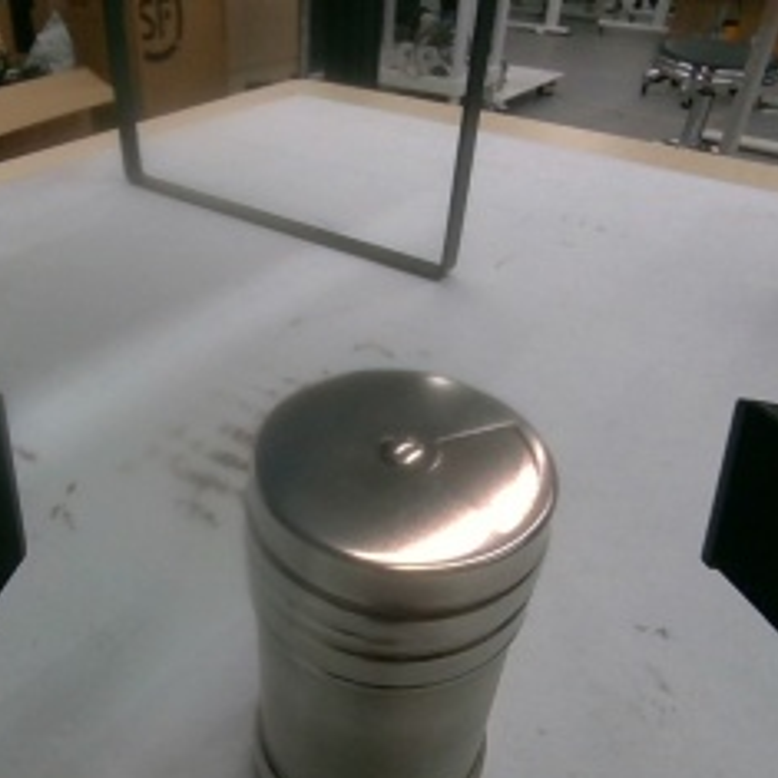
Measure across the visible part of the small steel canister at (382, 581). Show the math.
Physical size ≈ 3.5 cm
Endpoints: (253, 581), (534, 581)
Size in pixels = 534 - 253 = 281 px
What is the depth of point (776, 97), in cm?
287.4
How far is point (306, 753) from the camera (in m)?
0.111
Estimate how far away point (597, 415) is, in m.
0.231
